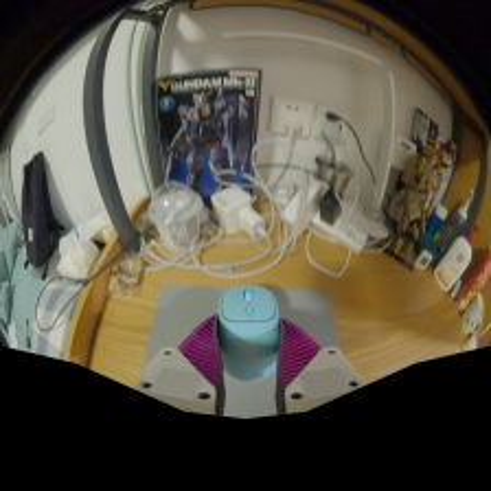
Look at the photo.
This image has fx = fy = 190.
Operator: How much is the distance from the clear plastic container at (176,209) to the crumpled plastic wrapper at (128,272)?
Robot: Roughly 13.6 cm
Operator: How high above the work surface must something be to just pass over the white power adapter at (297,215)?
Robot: Roughly 10.5 cm
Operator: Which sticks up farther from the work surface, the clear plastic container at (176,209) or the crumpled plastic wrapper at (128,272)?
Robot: The clear plastic container
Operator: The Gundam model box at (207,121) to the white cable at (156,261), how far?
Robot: Roughly 26.5 cm
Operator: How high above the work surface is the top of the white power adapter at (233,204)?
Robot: Roughly 6.3 cm
